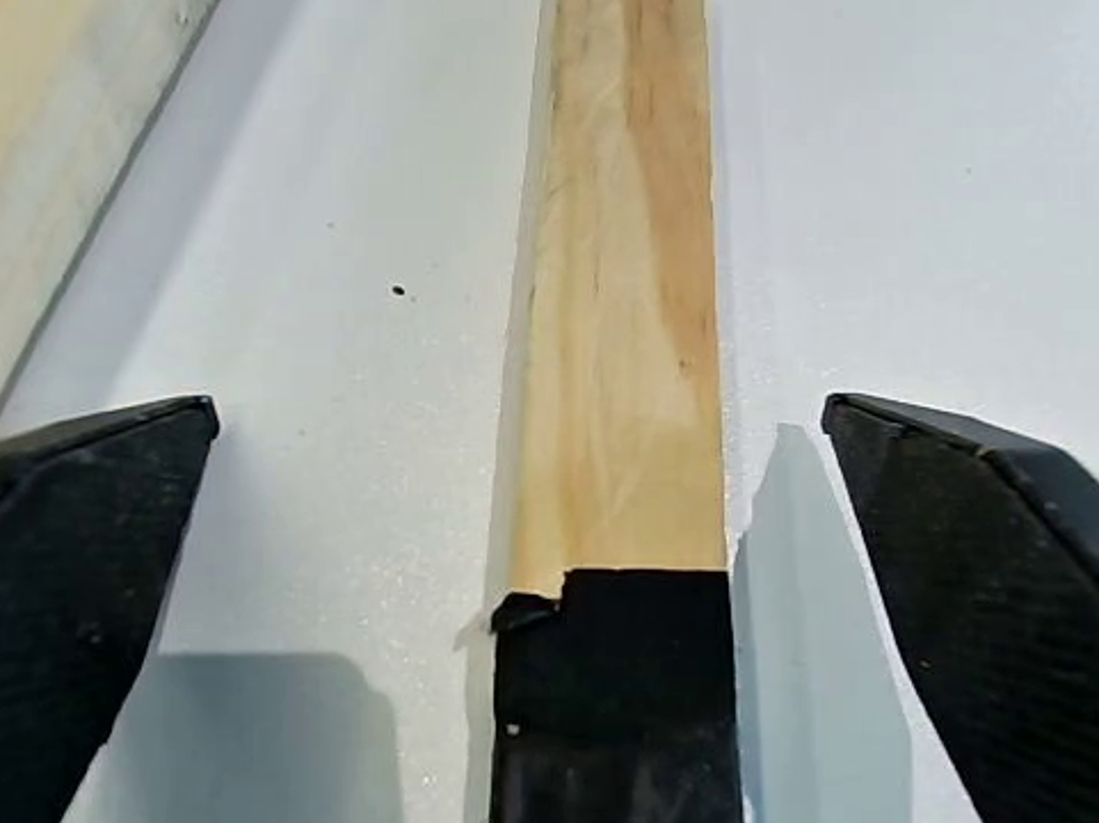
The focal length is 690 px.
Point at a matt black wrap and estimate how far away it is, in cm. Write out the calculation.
Location: (618, 782)
Edges: (496, 728), (734, 728)
Apparent size = 734 - 496 = 238 px
True size ~ 2.6 cm
Depth = focal length * true size / apparent size = 690 * 2.6 / 238 = 7.5 cm
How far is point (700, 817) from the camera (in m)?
0.072
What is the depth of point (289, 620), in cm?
9.7
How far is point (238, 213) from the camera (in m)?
0.122
